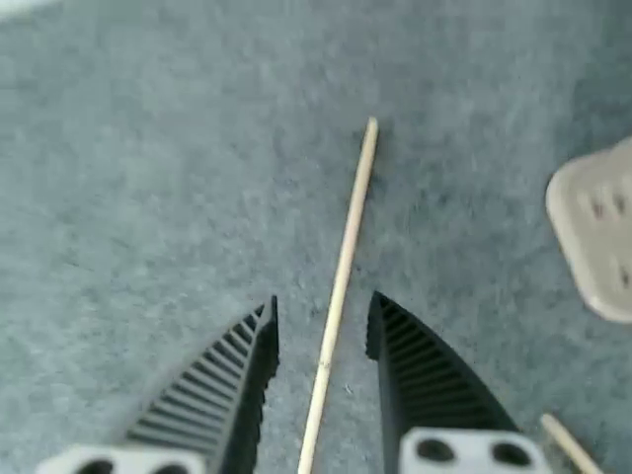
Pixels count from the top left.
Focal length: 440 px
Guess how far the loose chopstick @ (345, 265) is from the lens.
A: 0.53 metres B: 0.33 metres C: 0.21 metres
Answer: C
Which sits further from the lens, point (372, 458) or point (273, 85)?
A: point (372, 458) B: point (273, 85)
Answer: B
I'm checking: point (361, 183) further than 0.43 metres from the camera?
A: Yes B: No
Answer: B
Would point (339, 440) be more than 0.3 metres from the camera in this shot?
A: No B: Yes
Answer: A
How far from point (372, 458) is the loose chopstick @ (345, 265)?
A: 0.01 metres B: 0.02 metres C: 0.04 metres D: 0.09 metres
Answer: D
